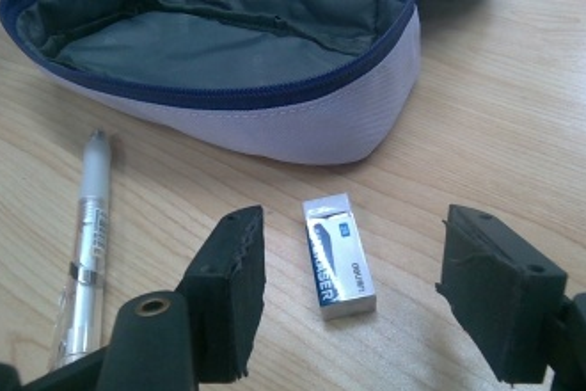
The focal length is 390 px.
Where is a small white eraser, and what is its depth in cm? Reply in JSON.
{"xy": [338, 255], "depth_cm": 12.8}
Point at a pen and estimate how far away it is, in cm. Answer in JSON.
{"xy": [89, 249], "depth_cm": 14.4}
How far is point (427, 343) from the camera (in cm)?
11.8
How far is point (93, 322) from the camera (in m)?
0.130
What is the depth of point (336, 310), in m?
0.122
